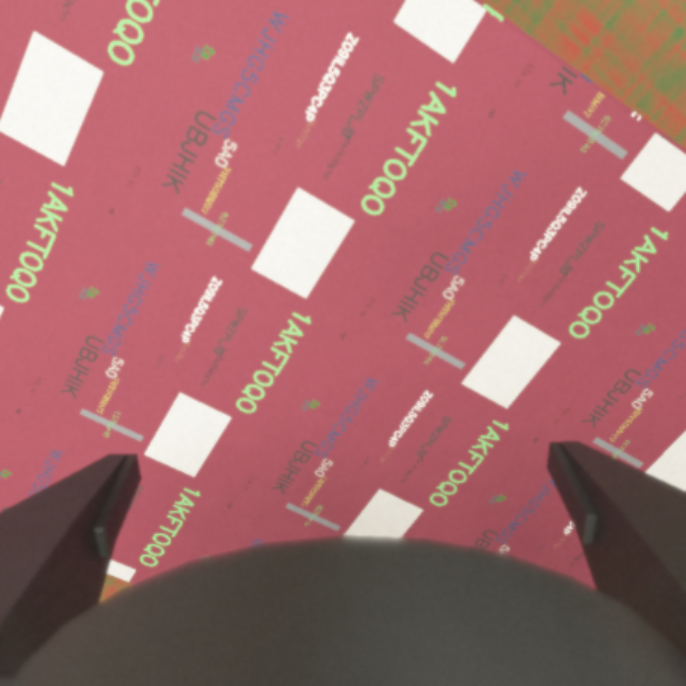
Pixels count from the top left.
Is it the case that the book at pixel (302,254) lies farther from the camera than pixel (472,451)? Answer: No
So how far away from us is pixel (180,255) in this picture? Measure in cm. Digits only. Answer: 15.6
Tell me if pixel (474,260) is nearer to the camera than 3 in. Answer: No
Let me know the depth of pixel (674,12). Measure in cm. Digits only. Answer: 16.3
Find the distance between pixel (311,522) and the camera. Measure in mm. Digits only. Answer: 189
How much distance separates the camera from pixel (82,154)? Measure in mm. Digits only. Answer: 146
